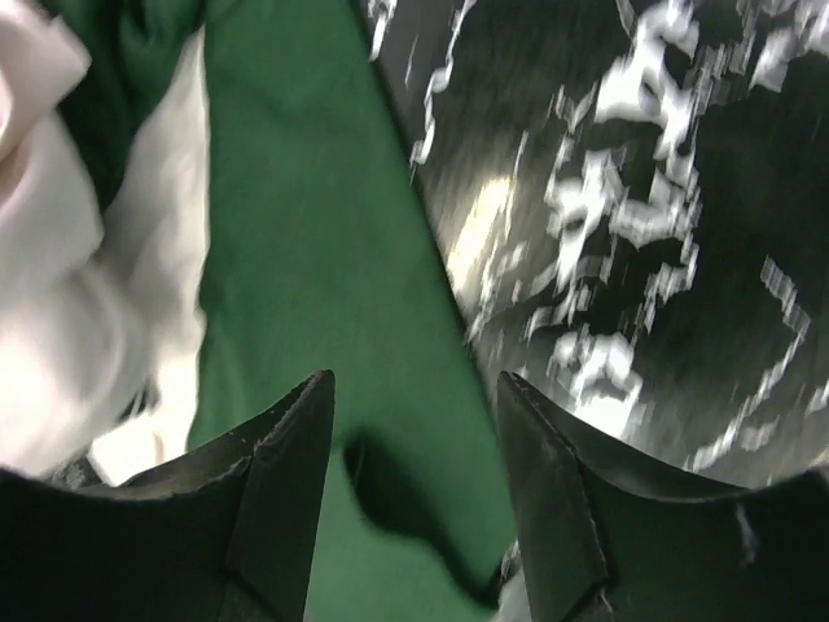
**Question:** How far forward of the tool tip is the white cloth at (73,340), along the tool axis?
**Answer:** 37 mm

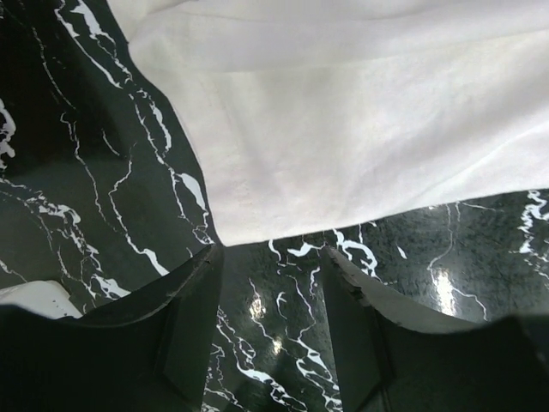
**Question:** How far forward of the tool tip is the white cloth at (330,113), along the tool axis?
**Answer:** 61 mm

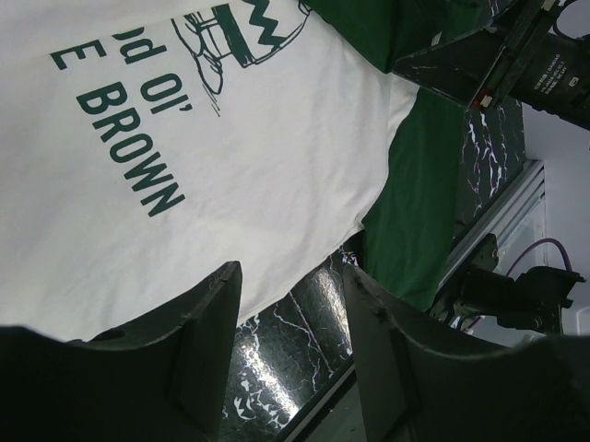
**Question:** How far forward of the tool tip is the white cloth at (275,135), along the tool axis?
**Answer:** 180 mm

